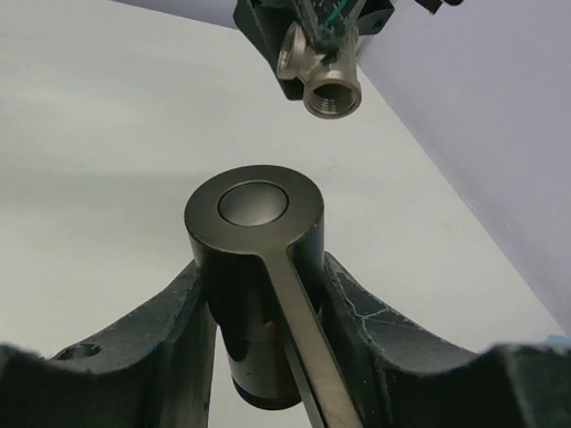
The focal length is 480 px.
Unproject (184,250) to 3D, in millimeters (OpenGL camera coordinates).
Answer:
(-95, -34, -445)

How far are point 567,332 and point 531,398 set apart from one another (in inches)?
29.62

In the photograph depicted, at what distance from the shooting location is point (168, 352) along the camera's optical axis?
75 millimetres

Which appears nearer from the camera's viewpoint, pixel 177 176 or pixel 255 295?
pixel 255 295

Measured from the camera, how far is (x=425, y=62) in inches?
33.51

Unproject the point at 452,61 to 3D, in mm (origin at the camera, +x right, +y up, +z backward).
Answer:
(280, 258, -808)

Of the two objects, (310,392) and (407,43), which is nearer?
(310,392)

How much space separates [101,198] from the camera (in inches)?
17.27

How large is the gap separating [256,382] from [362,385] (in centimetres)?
5.3

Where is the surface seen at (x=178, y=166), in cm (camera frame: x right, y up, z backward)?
(-11.6, 5.2, -51.6)

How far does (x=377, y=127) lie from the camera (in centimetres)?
80.6

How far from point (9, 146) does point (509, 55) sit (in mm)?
690

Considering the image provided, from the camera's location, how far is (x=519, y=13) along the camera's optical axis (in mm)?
716

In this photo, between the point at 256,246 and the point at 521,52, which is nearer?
the point at 256,246

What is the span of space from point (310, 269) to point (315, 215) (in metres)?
0.013

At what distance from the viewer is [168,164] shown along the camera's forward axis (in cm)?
51.1

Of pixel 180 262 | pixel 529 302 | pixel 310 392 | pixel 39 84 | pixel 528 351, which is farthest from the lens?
pixel 529 302

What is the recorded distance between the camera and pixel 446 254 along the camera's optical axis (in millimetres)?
645

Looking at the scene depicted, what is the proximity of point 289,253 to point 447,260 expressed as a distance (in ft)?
1.929

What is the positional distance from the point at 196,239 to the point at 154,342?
0.078ft

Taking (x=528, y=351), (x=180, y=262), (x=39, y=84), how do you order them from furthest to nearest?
(x=39, y=84) > (x=180, y=262) > (x=528, y=351)

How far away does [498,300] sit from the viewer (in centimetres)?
62.9

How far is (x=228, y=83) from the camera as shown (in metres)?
0.678
